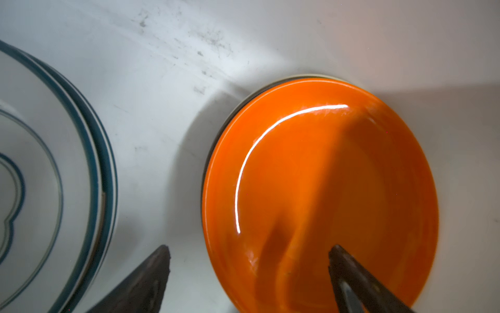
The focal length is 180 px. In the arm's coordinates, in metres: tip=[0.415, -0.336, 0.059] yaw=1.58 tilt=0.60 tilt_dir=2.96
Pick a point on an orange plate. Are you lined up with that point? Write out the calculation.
Orange plate: at (318, 176)
Spot straight below the gripper: (242, 237)
Gap right in the picture ≈ 0.057 m
Gap up in the picture ≈ 0.037 m
Picture right, in the arm's axes = (cos(yaw), sin(yaw)) = (cos(1.58), sin(1.58)) = (-0.009, 1.000)
Picture up, in the arm's axes = (-sin(yaw), cos(yaw)) = (-1.000, -0.009)
Move = gap right * picture right + gap up * picture up = 0.057 * (-0.009, 1.000) + 0.037 * (-1.000, -0.009) = (-0.038, 0.057) m
New position = tip + move = (0.415, -0.336) + (-0.038, 0.057) = (0.377, -0.279) m
Distance to move = sqrt((-0.038)^2 + 0.057^2) = 0.069 m
Lined up (within 0.02 m)? 0.069 >= 0.02, so no
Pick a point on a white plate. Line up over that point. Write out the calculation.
White plate: at (49, 164)
Spot straight below the gripper: (242, 237)
Gap right in the picture ≈ -0.116 m
Gap up in the picture ≈ 0.045 m
Picture right, in the arm's axes = (cos(yaw), sin(yaw)) = (cos(1.58), sin(1.58)) = (-0.009, 1.000)
Picture up, in the arm's axes = (-sin(yaw), cos(yaw)) = (-1.000, -0.009)
Move = gap right * picture right + gap up * picture up = -0.116 * (-0.009, 1.000) + 0.045 * (-1.000, -0.009) = (-0.044, -0.116) m
New position = tip + move = (0.415, -0.336) + (-0.044, -0.116) = (0.371, -0.452) m
Distance to move = sqrt((-0.044)^2 + (-0.116)^2) = 0.124 m
Already lined up (within 0.02 m)? 0.124 >= 0.02, so no
